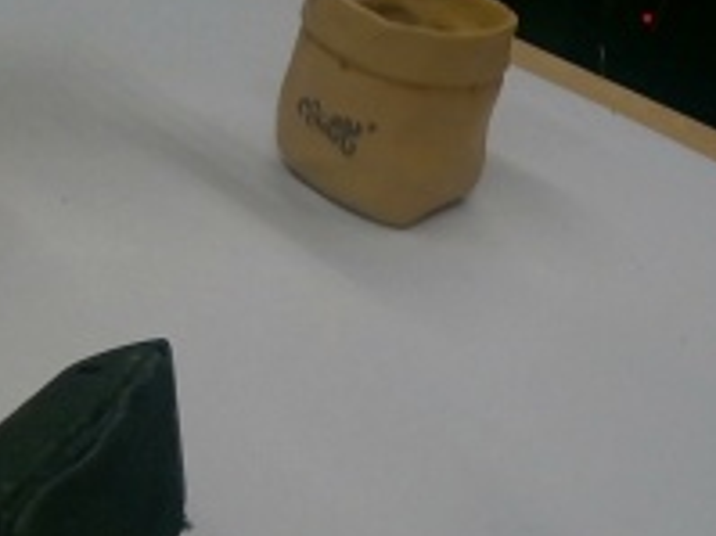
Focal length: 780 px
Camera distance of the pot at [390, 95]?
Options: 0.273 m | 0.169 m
0.273 m

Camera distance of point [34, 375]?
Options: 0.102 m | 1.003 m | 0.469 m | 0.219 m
0.219 m

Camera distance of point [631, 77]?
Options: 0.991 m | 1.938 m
1.938 m

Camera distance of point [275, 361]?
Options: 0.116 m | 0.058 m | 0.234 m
0.234 m

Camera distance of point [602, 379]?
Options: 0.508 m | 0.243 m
0.243 m

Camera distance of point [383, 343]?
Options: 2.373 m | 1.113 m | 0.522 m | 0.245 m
0.245 m

